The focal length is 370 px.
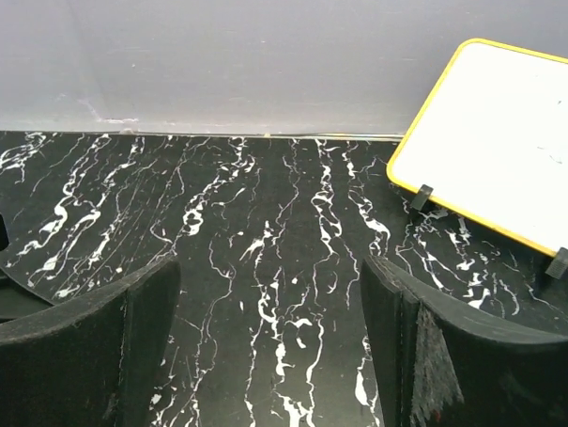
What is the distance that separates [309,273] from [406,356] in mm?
292

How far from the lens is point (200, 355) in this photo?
0.327 m

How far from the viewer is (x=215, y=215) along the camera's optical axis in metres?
0.450

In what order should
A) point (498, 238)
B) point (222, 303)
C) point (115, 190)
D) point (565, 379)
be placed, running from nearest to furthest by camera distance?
point (565, 379), point (222, 303), point (498, 238), point (115, 190)

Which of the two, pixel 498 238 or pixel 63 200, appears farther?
pixel 63 200

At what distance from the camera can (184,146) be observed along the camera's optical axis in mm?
556

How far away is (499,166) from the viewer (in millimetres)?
403

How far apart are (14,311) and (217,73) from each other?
40.4 centimetres

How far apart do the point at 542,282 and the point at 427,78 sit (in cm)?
30.6

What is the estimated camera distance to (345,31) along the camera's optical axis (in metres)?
0.484

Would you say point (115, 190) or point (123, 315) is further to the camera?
point (115, 190)

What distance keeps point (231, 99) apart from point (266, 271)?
0.985 ft

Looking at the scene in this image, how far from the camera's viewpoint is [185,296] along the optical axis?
0.371 m

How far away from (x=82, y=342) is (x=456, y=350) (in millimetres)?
74

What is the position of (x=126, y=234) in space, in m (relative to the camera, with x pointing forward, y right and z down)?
(0.433, -0.185, 0.025)

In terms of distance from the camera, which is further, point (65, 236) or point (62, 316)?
point (65, 236)

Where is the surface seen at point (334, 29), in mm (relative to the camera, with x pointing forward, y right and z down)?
(483, 66, -240)

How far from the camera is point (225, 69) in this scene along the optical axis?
0.535 meters

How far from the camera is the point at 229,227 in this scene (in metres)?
0.437

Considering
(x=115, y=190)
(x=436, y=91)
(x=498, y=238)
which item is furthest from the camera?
(x=115, y=190)

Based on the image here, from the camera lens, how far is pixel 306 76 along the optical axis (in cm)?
53.3

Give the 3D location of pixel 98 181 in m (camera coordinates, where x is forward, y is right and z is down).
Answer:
(0.502, -0.252, -0.043)

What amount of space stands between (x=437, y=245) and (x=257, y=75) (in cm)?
33.9
